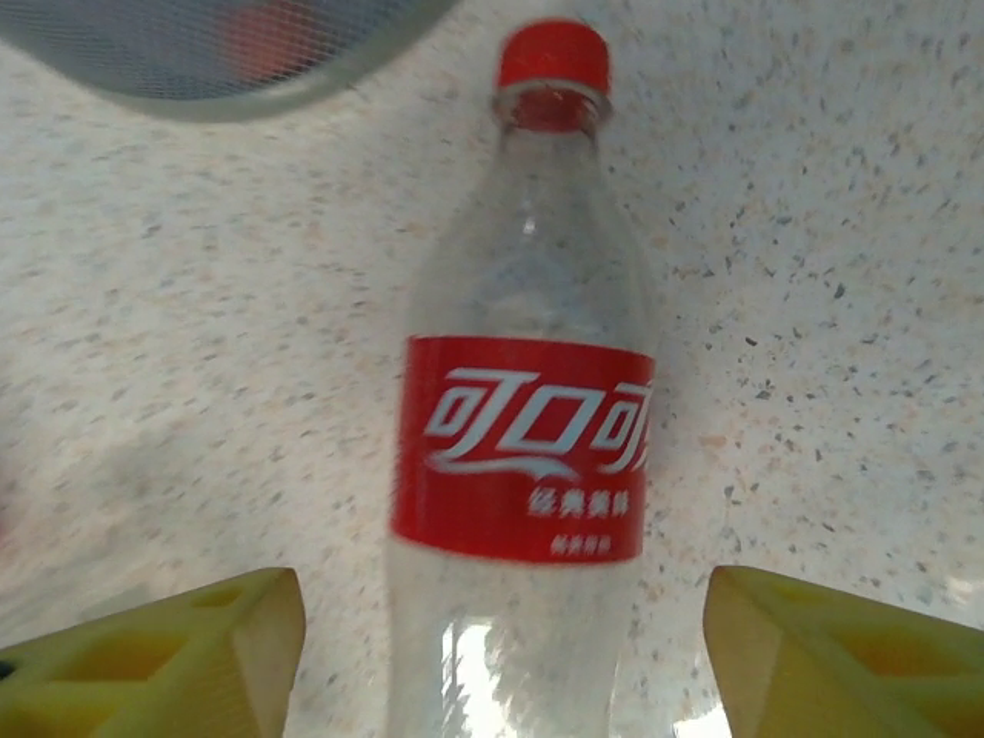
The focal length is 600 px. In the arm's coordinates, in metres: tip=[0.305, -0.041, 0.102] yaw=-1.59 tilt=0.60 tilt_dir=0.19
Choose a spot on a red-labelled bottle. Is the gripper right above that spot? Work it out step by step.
Red-labelled bottle: pixel (523, 446)
Where the gripper would land: (521, 565)
Offset right in the image ≈ 0.001 m
Offset up in the image ≈ 0.023 m
Image right, in the arm's axes = (cos(yaw), sin(yaw)) = (cos(-1.59), sin(-1.59)) = (-0.019, -1.000)
Image up, in the arm's axes = (-sin(yaw), cos(yaw)) = (1.000, -0.019)
Move = offset right · image right + offset up · image up = 0.001 · (-0.019, -1.000) + 0.023 · (1.000, -0.019) = (0.023, -0.001) m
Target = tip + move = (0.305, -0.041) + (0.023, -0.001) = (0.328, -0.042) m
Length of the move = √(0.023² + (-0.001)²) = 0.023 m
Lined up (within 0.02 m)? 0.023 ≥ 0.02, so no
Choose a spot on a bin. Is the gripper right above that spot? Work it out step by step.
Bin: pixel (216, 54)
Where the gripper would land: (521, 565)
Offset right in the image ≈ -0.094 m
Offset up in the image ≈ 0.142 m
Image right, in the arm's axes = (cos(yaw), sin(yaw)) = (cos(-1.59), sin(-1.59)) = (-0.019, -1.000)
Image up, in the arm's axes = (-sin(yaw), cos(yaw)) = (1.000, -0.019)
Move = offset right · image right + offset up · image up = -0.094 · (-0.019, -1.000) + 0.142 · (1.000, -0.019) = (0.144, 0.091) m
Target = tip + move = (0.305, -0.041) + (0.144, 0.091) = (0.449, 0.050) m
Length of the move = √(0.144² + 0.091²) = 0.170 m
Lined up (within 0.02 m)? 0.170 ≥ 0.02, so no
